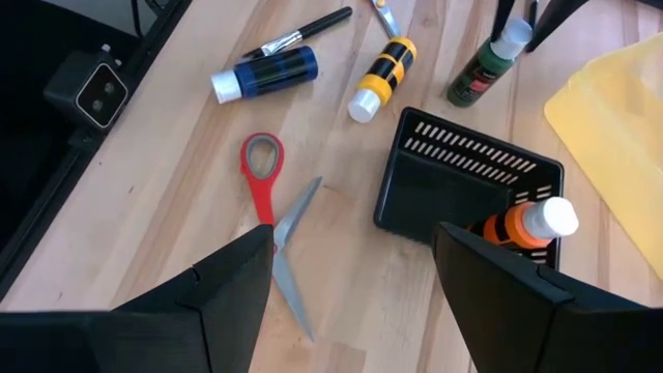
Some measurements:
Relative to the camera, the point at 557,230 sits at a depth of 0.22m.
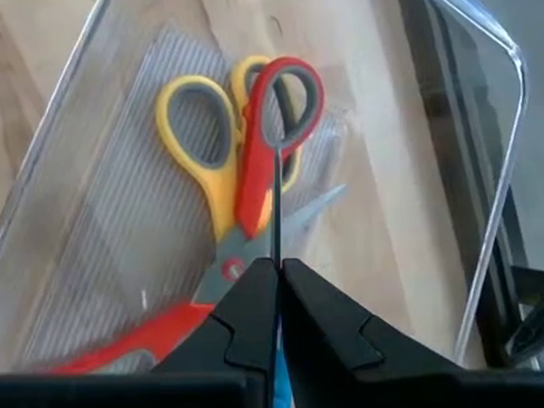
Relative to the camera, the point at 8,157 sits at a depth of 0.19m.
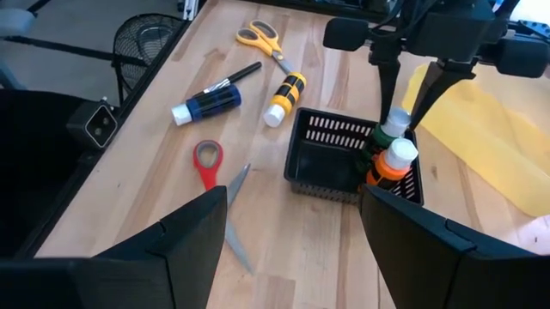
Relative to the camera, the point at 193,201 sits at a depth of 0.09m.
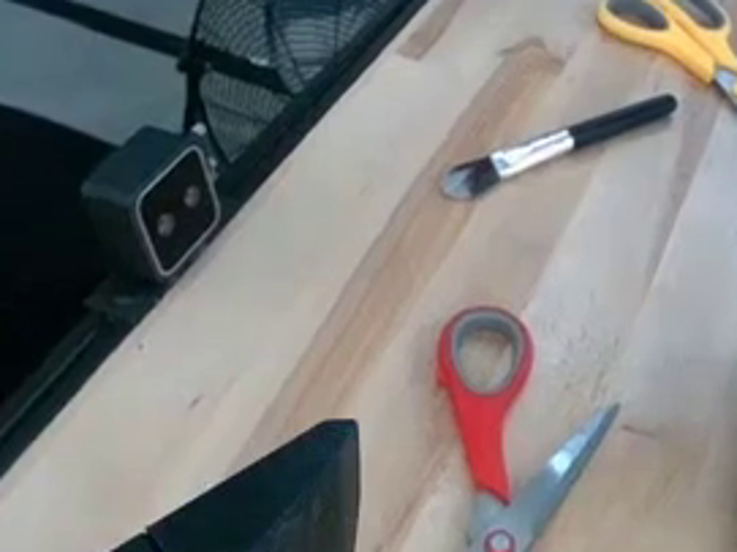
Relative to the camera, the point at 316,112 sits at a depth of 0.47m.
